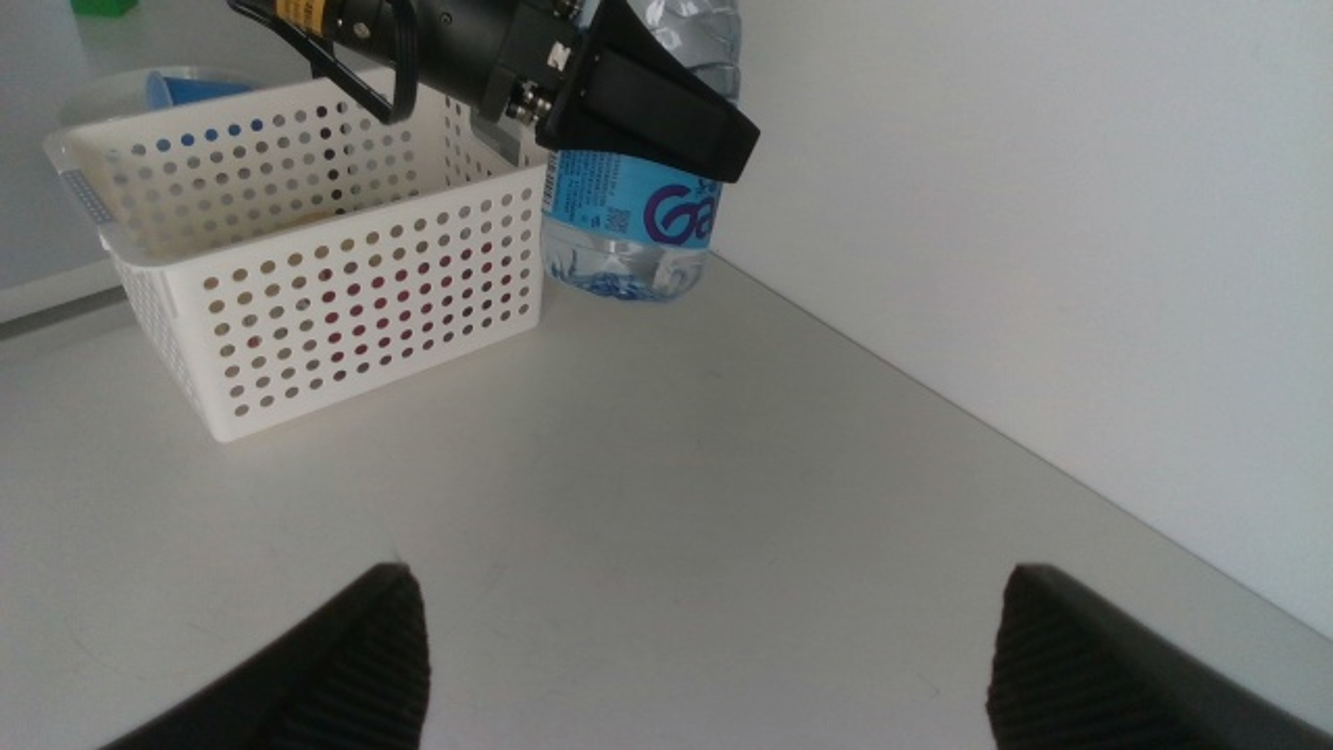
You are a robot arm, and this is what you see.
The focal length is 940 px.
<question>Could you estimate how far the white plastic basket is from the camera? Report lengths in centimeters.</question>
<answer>52.1</answer>
